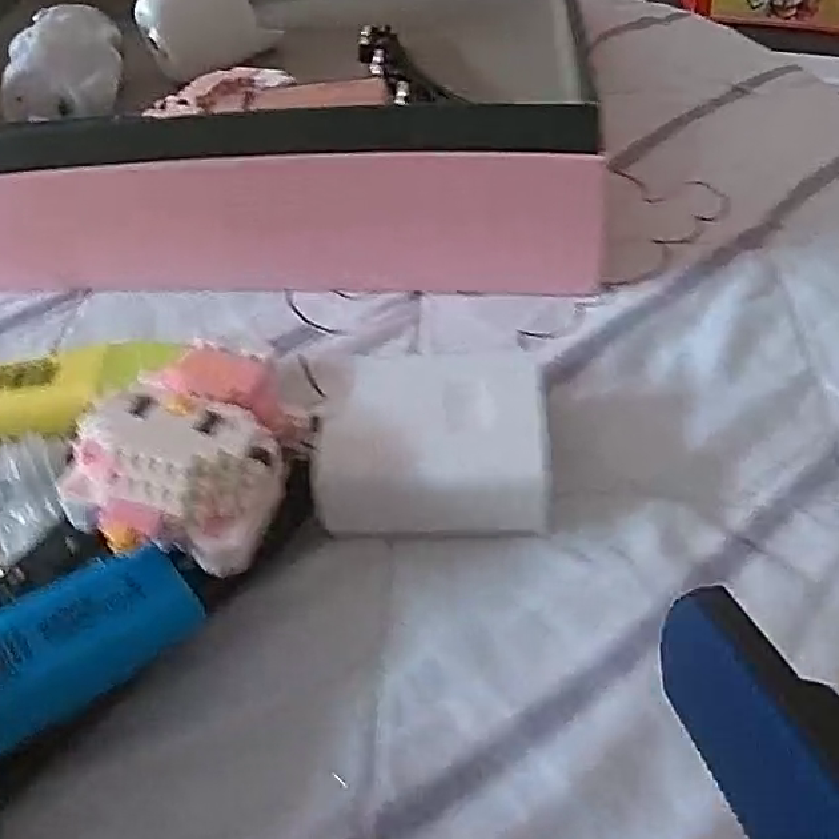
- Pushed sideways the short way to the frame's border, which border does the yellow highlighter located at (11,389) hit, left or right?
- left
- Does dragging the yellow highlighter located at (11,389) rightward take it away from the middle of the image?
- no
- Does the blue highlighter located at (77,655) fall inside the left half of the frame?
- yes
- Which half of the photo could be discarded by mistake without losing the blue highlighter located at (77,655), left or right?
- right
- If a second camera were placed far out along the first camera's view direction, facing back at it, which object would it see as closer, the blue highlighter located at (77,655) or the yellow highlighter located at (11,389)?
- the yellow highlighter
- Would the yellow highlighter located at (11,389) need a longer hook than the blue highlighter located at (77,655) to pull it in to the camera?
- yes
